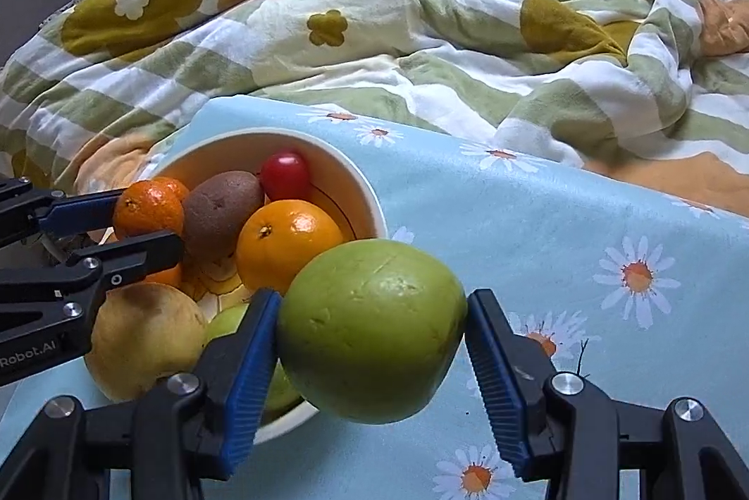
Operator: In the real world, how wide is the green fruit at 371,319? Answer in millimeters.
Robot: around 45 mm
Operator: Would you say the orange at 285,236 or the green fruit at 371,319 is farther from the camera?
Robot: the orange
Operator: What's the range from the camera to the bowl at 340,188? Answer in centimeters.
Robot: around 25.5 cm
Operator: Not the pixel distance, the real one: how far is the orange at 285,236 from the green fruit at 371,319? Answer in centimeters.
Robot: around 12.1 cm
